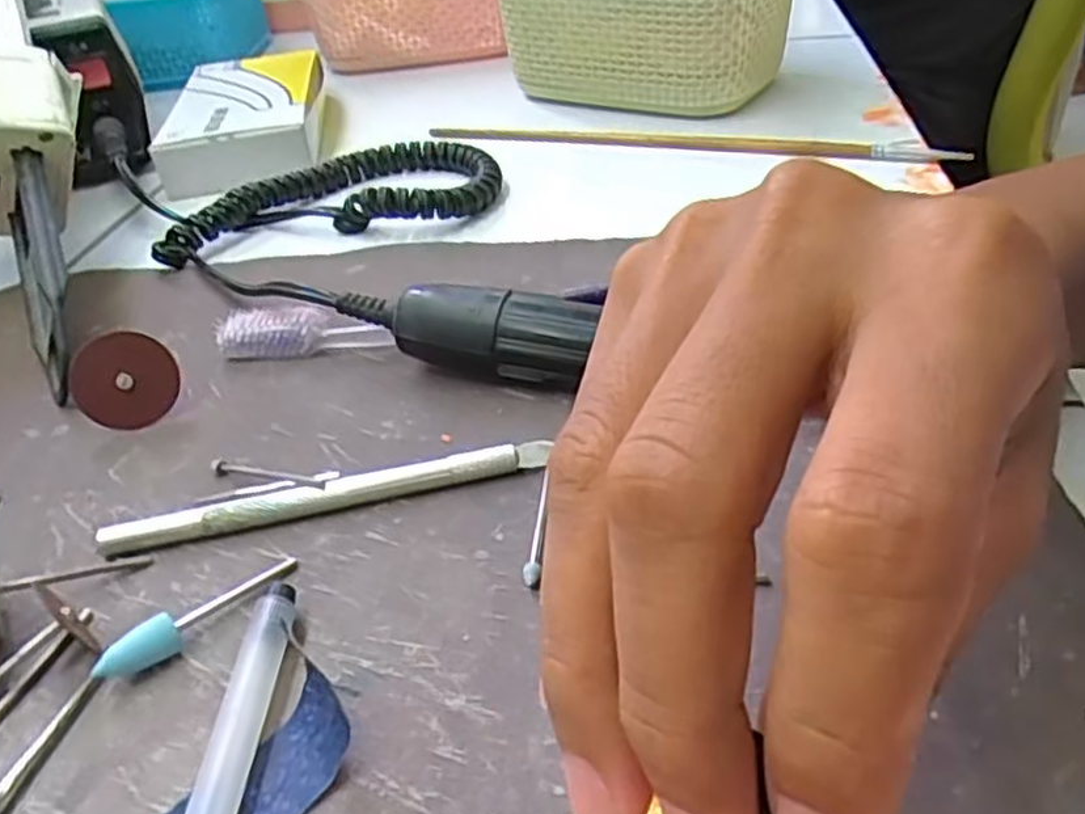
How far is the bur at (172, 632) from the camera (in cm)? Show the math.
Opposite edges: (92, 678), (294, 558)
True size ≈ 5.7 cm
Size in pixels = sqrt((294 - 92)^2 + (678 - 558)^2) = 235 px
Focal length ≈ 860 px
Distance from the camera = focal length * true size / size in pixels = 860 * 5.7 / 235 = 20.9 cm
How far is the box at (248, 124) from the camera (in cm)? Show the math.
Opposite edges: (153, 138), (322, 138)
True size ≈ 9.8 cm
Size in pixels = 322 - 153 = 169 px
Distance from the camera = focal length * true size / size in pixels = 860 * 9.8 / 169 = 49.9 cm
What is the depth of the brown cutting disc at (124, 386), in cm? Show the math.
Opposite edges: (68, 380), (180, 380)
True size ≈ 3.6 cm
Size in pixels = 180 - 68 = 112 px
Distance from the camera = focal length * true size / size in pixels = 860 * 3.6 / 112 = 27.6 cm
